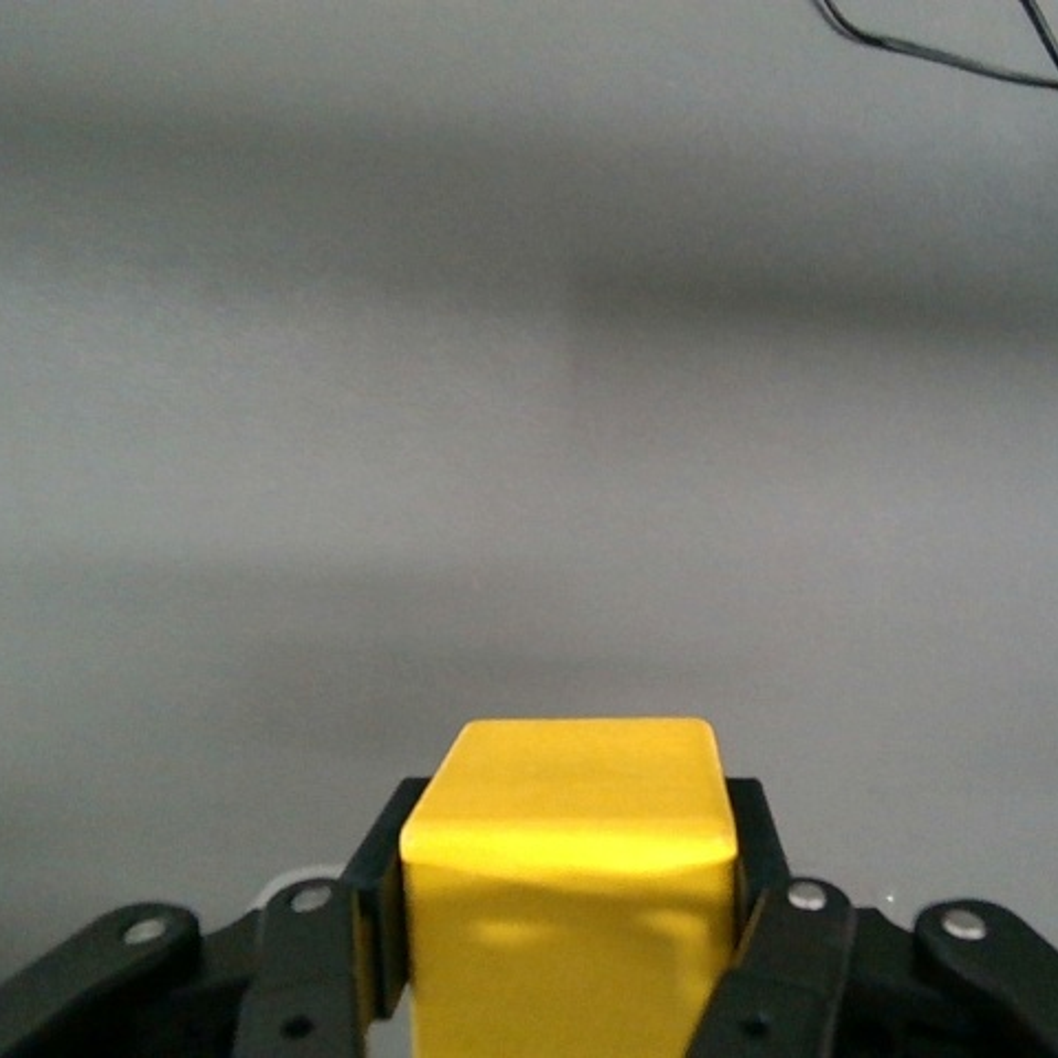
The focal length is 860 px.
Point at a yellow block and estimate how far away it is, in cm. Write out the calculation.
Position in the image: (565, 843)
Endpoints: (406, 888), (732, 888)
Size in the image = 732 − 406 = 326 px
Actual size ≈ 4.7 cm
Depth = focal length × actual size / size in the image = 860 × 4.7 / 326 = 12.4 cm
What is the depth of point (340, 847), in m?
0.49
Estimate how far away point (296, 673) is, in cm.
47.6
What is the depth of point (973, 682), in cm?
46.9
